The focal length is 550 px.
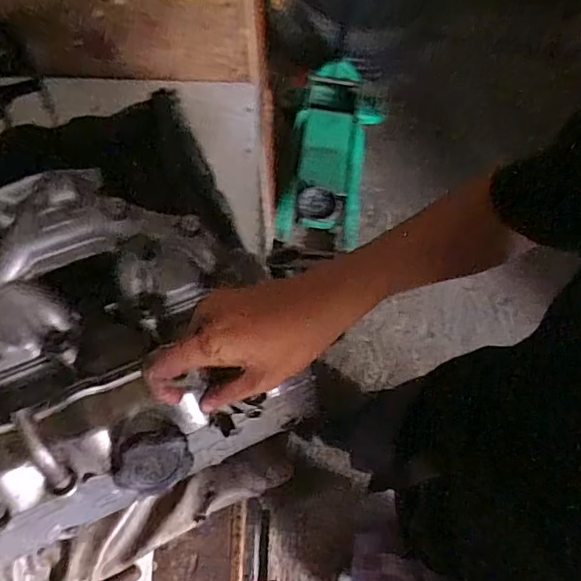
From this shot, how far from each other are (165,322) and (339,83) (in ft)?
4.826

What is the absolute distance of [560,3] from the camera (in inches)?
58.91

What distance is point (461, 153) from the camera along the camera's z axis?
66.27 inches

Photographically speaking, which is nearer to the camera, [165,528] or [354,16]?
[165,528]

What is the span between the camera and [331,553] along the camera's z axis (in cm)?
126.0

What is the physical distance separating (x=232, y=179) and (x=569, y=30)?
1072 mm

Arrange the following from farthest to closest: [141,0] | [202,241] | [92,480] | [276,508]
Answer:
[276,508] > [141,0] > [202,241] > [92,480]

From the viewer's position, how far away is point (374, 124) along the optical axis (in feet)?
5.328

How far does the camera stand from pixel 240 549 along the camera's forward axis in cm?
68.1

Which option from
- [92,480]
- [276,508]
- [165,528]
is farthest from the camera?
[276,508]

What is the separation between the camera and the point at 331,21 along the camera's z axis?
1.680 metres

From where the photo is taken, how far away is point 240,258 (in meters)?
0.529

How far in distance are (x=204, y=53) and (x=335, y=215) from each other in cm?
61.0

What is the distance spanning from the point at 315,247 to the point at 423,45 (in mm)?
754

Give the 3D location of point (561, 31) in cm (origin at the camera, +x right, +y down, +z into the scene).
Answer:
(78.8, -74.7, 159.1)

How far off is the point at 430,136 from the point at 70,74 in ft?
3.479

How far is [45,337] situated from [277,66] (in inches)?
59.82

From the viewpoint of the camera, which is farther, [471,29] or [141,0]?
[471,29]

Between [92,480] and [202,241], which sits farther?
[202,241]

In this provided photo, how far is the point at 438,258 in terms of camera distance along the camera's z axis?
424 mm

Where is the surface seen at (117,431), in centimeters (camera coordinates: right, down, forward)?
(-13.7, 11.3, 43.8)

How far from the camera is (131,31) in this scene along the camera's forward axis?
876 millimetres

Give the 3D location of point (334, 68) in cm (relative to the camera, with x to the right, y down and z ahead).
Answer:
(13.8, -67.9, 172.7)
